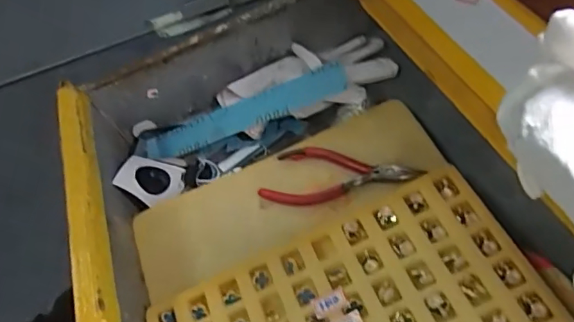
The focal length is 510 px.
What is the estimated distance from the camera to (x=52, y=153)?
168.4 centimetres

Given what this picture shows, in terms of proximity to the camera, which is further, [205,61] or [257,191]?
[205,61]

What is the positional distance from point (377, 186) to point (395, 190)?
0.017 m

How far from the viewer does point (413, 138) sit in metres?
0.432

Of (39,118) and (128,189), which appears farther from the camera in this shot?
(39,118)

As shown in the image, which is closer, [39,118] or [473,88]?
[473,88]

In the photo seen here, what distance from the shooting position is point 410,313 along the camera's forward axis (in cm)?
33.8

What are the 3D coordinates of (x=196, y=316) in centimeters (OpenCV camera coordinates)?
(-6.6, 11.4, 37.5)

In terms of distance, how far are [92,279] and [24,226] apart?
154.5 cm

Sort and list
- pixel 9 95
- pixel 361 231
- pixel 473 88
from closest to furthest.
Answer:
1. pixel 473 88
2. pixel 361 231
3. pixel 9 95

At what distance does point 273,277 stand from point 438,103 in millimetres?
228

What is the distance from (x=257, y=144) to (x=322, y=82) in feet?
0.291

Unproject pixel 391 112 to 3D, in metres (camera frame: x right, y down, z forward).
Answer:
(0.093, -0.043, 0.454)

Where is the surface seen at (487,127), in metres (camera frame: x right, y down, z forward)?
(0.124, -0.021, 0.319)

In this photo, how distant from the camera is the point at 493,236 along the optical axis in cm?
35.3

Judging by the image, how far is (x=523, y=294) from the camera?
326 millimetres

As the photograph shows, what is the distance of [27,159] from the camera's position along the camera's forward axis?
66.43 inches

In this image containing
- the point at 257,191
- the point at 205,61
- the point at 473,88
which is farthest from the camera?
the point at 205,61

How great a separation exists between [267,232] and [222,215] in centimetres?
4.9

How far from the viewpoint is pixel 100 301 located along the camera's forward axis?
1.090ft

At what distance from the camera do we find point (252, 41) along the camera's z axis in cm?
50.0

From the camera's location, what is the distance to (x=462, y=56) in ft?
1.032

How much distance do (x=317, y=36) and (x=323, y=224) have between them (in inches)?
8.87
